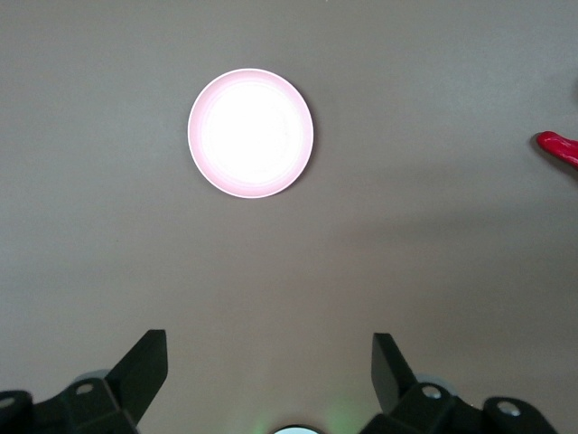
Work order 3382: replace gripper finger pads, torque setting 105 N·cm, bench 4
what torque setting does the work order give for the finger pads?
The work order gives a torque setting of 105 N·cm.
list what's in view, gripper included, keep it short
pink-rimmed plate, shiny red object, pale rounded object at bottom edge, black gripper fingers
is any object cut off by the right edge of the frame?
yes, a red one
From where this photo was taken, how far away is the pink plate at (249, 133), in cm?
56.2
Looking at the picture, what's the actual width of the pink plate at (249, 133), in cm?
19.8
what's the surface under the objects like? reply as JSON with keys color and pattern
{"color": "grey", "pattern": "plain"}
